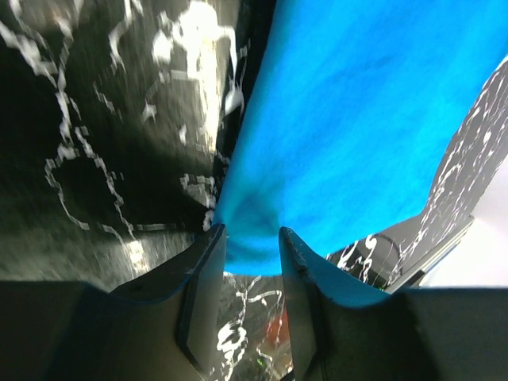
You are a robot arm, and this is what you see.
Question: Checking alignment with the blue cloth at (367, 86): does the arm go left or right?
Answer: right

